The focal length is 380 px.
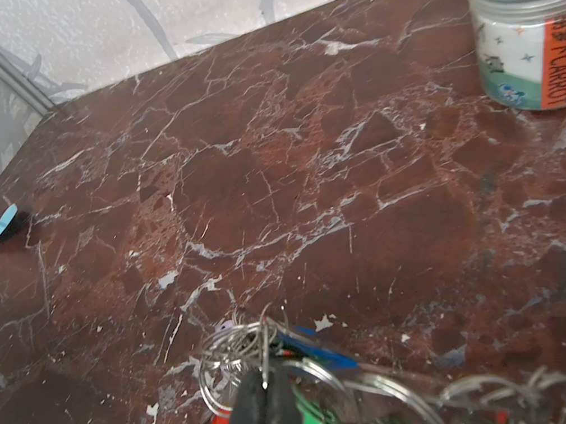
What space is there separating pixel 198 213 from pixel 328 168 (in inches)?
5.41

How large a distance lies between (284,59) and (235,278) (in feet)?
0.897

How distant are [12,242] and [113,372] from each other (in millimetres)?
330

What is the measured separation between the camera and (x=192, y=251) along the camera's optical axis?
352 millimetres

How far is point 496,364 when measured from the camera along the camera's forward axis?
8.28 inches

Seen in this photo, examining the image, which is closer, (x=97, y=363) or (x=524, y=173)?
(x=524, y=173)

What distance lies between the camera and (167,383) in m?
0.291

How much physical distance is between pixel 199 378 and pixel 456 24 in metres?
0.363

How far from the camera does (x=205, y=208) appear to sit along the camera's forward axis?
0.376m

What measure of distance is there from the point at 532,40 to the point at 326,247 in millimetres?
181

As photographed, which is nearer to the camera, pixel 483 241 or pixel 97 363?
pixel 483 241

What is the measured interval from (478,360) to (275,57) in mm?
382

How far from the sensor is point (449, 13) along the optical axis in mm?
369

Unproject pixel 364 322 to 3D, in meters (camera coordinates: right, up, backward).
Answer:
(0.050, -0.064, -0.250)

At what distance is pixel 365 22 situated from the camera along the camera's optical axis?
422mm

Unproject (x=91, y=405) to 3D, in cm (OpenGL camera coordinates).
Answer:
(-15.5, -14.4, -31.0)

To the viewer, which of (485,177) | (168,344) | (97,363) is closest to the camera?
(485,177)

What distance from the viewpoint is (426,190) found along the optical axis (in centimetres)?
27.9

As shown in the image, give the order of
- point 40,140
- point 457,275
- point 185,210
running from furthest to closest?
point 40,140, point 185,210, point 457,275

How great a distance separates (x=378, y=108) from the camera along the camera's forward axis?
1.123 feet

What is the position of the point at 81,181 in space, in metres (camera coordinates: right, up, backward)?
(-0.293, 0.042, -0.529)

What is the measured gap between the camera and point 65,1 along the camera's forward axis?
0.608 meters
